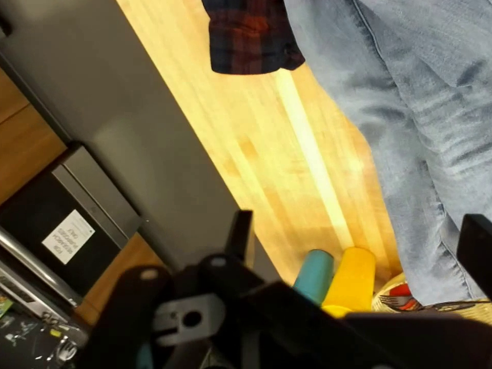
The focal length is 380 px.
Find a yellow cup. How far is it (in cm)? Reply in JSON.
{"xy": [349, 296], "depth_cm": 59.7}
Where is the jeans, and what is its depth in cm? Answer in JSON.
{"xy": [451, 76], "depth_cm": 34.6}
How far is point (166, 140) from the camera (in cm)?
221.9
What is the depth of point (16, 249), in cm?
208.2
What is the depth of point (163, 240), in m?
3.133
